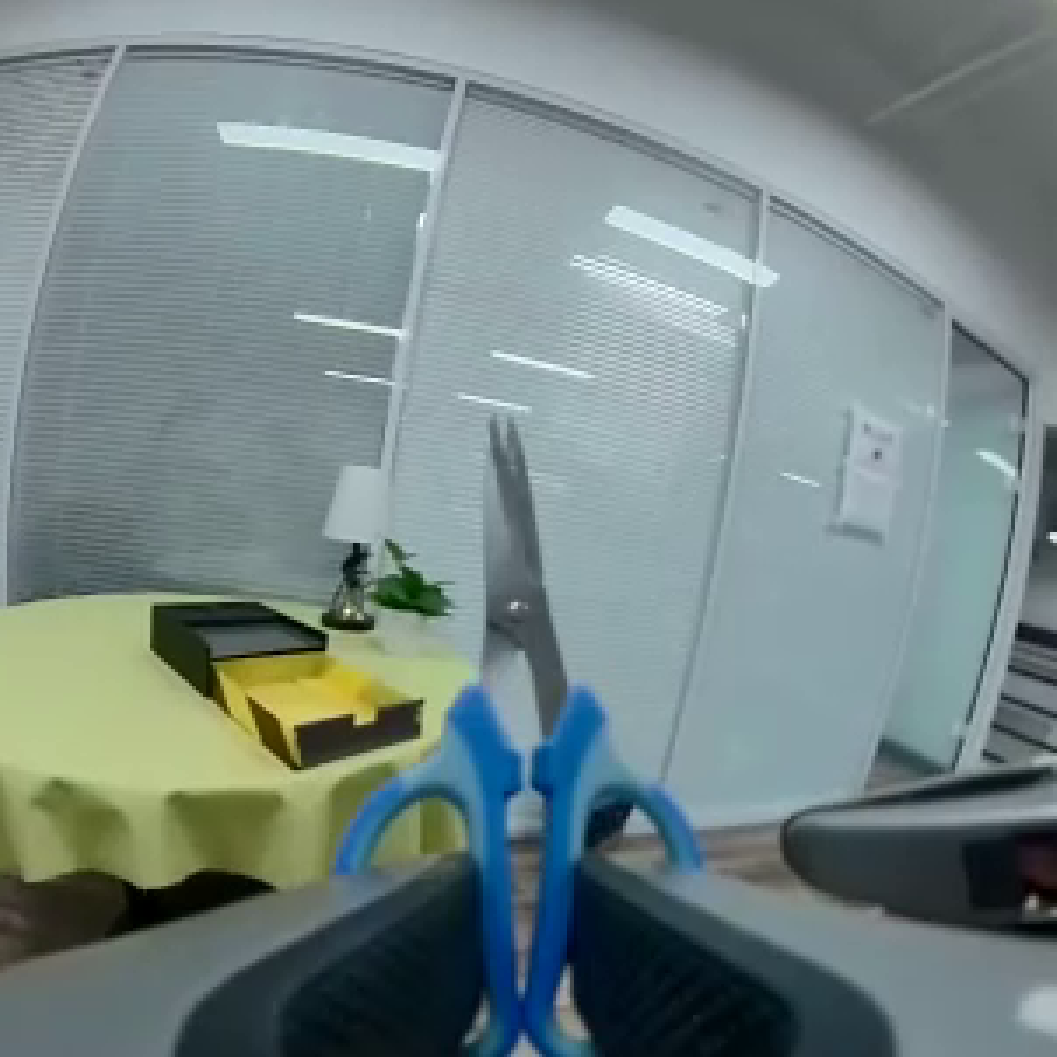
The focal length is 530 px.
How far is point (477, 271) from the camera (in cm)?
138.2
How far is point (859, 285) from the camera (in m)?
1.704
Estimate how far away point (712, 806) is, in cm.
189.9
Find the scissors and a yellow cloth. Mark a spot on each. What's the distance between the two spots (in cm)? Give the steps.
Scissors: at (586, 785), depth ≈ 10.7 cm
Yellow cloth: at (57, 747), depth ≈ 45.6 cm
Offset in the image plane ≈ 51.3 cm
Depth offset = 45.6 - 10.7 = 34.9 cm
Distance = sqrt(offset in the image plane^2 + depth offset^2) = sqrt(51.3^2 + 34.9^2) = 62.0 cm
